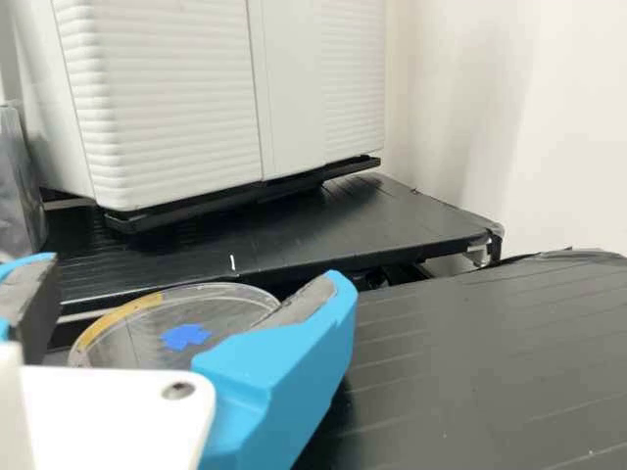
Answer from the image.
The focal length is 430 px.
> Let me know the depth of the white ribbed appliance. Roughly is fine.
0.29 m
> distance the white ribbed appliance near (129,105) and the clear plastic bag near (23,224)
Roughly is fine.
0.12 m
